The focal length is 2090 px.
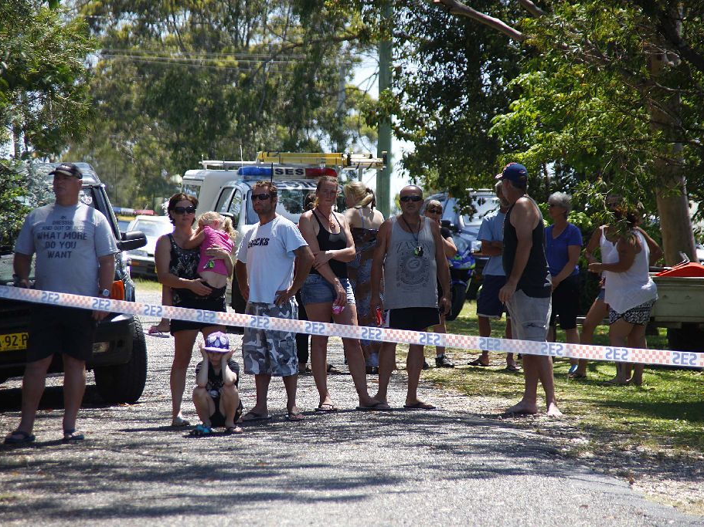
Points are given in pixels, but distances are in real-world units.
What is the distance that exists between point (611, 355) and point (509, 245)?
194 cm

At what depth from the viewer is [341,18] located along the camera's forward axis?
67.4 metres

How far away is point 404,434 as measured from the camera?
1418 cm

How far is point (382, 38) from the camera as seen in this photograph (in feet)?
127

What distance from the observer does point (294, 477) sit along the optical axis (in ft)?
37.8

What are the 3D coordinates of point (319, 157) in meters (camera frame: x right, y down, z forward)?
(-0.48, -1.56, 30.80)

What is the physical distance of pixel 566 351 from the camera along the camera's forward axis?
14.9 meters

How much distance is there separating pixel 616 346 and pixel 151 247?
34331 millimetres

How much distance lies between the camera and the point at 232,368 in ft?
47.9

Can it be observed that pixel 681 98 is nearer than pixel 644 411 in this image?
No

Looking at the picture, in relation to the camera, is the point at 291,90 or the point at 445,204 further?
the point at 291,90

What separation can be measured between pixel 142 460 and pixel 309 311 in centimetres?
381

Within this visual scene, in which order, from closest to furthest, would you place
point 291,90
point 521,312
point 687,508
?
point 687,508 < point 521,312 < point 291,90

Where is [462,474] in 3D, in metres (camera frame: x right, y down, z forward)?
(0.63, 1.20, 11.87)

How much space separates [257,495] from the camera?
10.6 metres

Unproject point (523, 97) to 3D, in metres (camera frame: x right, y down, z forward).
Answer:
(2.67, -2.58, 32.53)

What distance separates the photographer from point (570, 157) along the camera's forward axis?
2445 centimetres

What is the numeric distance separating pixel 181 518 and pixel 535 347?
19.0ft

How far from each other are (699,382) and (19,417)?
8.33 metres

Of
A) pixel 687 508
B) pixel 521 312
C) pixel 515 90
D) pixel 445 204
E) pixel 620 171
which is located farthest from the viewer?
pixel 445 204

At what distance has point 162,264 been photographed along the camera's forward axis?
14.7m

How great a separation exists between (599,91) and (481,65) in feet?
57.4

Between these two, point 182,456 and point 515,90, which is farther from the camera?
point 515,90
